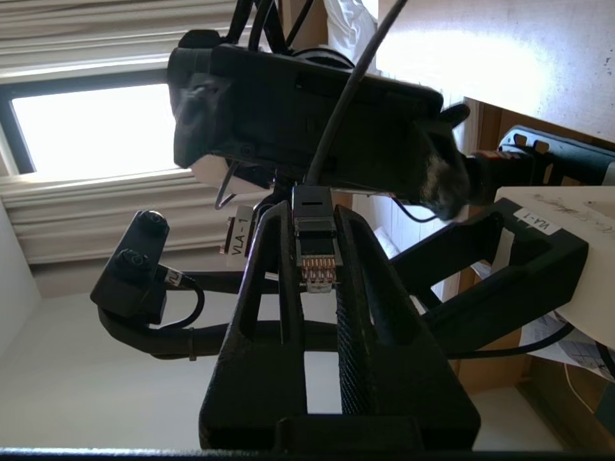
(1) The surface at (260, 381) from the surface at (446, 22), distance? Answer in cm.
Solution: 86.2
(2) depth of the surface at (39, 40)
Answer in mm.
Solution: 2179
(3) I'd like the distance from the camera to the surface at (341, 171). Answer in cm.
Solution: 20.3
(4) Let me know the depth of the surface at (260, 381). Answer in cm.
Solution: 7.2
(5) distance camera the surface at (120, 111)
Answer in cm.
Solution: 250.8
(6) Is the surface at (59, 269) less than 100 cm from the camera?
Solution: Nope
